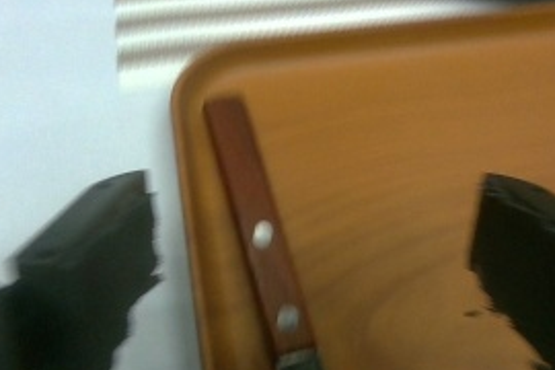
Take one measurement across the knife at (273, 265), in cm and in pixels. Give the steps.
True size ≈ 1.3 cm
Endpoints: (252, 272), (291, 260)
Size in the image = √((291 - 252)² + (272 - 260)²) = 41 px
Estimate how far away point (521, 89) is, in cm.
19.0
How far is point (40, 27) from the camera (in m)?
0.206
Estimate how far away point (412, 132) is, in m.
0.175
